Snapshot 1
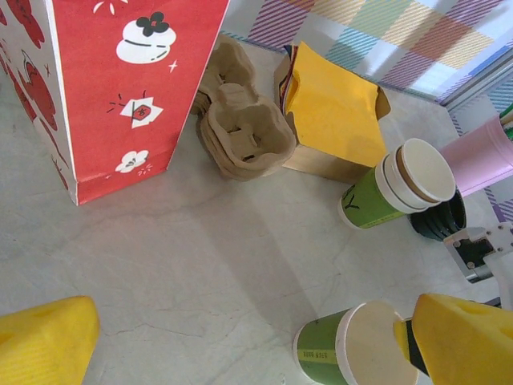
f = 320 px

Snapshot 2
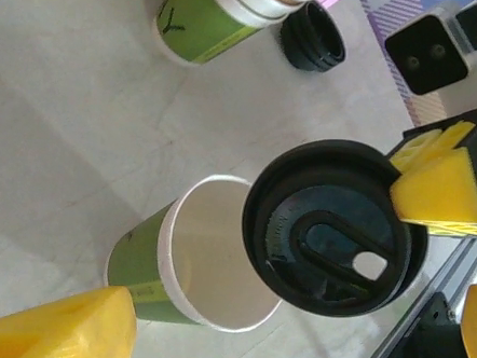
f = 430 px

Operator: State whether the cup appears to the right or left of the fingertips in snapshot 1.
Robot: right
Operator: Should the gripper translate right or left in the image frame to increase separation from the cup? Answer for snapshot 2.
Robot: right
